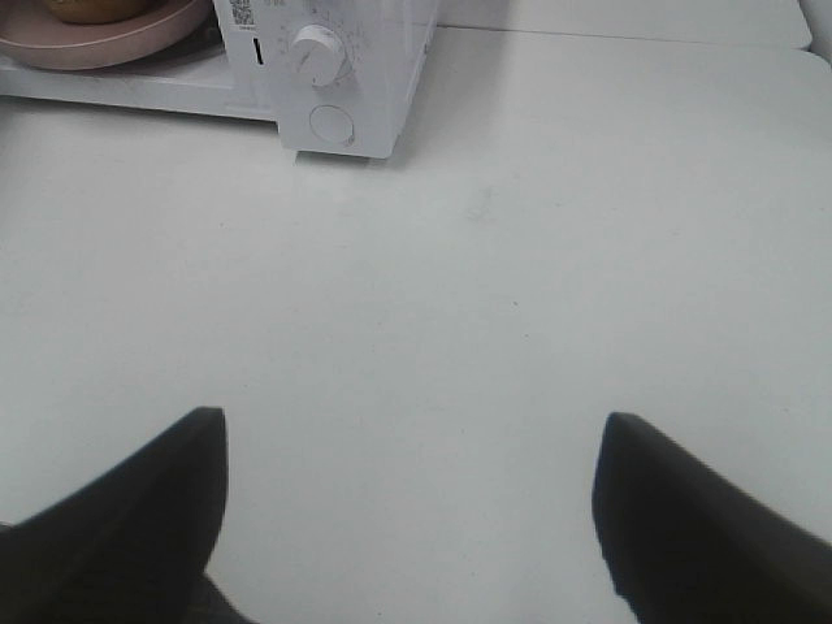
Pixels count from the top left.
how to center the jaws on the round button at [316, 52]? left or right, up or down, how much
You'd go 6.0 cm left and 6.4 cm up.

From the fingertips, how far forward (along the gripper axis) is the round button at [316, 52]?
Approx. 36.8 cm.

